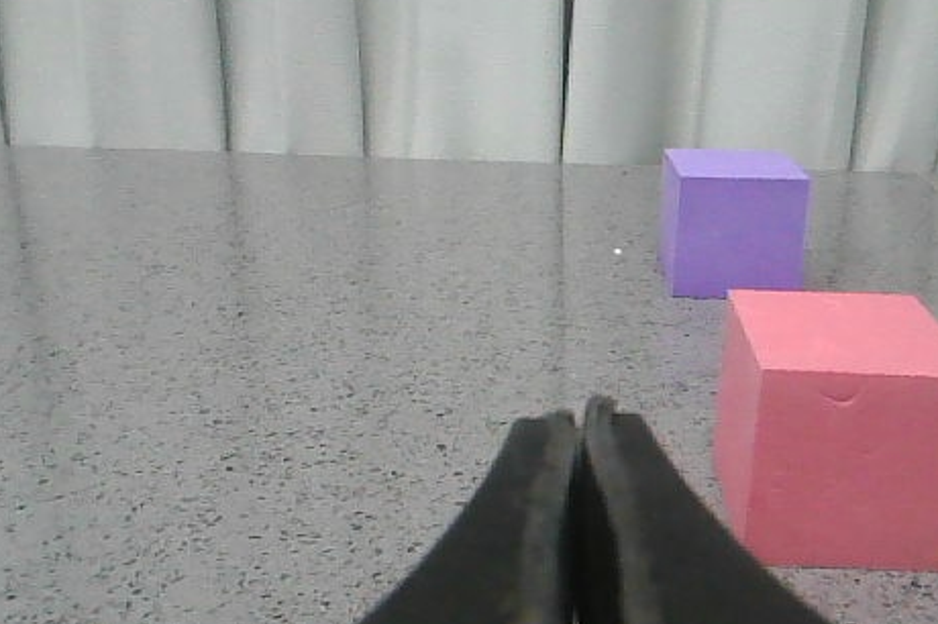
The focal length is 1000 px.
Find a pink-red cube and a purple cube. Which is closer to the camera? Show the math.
Pink-red cube: pixel (849, 419), depth ≈ 26.4 cm
Purple cube: pixel (735, 204), depth ≈ 46.0 cm
Comparison: 26.4 < 46.0
Answer: pink-red cube
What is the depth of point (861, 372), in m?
0.26
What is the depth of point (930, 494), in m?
0.27
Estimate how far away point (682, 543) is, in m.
0.09
